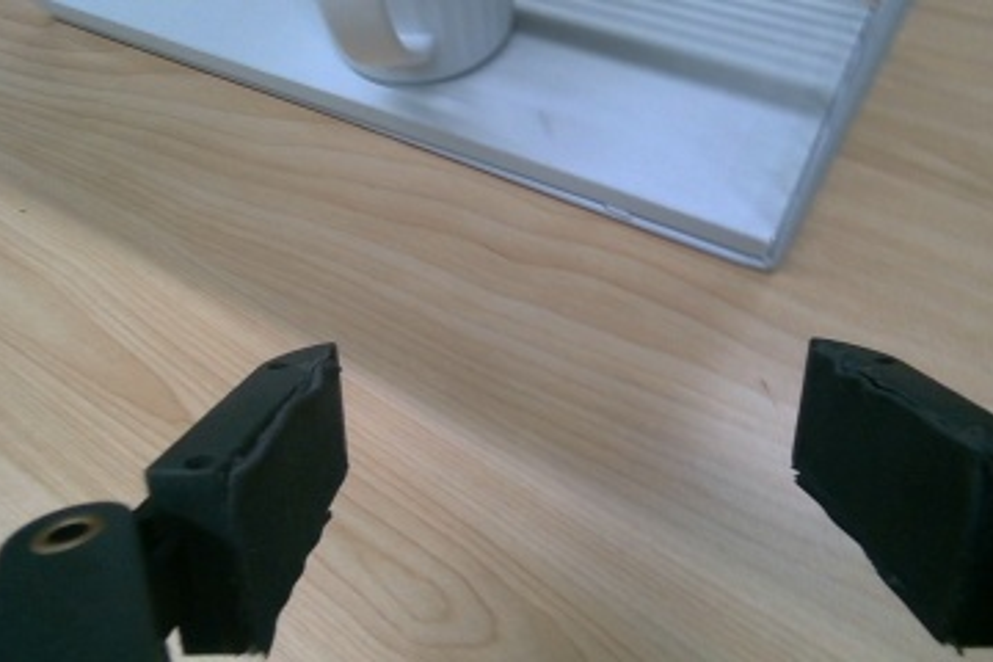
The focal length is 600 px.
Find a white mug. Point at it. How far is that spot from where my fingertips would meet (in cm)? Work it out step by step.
Where the fingertips would meet: at (565, 365), depth ≈ 11.2 cm
White mug: at (406, 39), depth ≈ 23.9 cm
Forward = object depth - fingertip depth = 23.9 - 11.2 = 12.7 cm
Right of the fingertips ≈ -5.3 cm
Down from the fingertips ≈ -12.3 cm
Distance = sqrt(forward^2 + right^2 + down^2) = sqrt(12.7^2 + (-5.3)^2 + (-12.3)^2) = 18.5 cm
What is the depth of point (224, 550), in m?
0.064
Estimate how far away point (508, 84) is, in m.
0.248
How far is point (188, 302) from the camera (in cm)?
21.6
